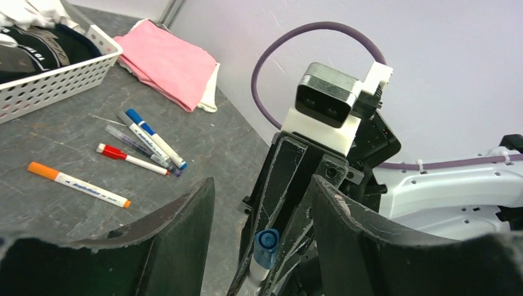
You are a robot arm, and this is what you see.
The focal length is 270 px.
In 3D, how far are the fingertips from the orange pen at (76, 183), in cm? 30.6
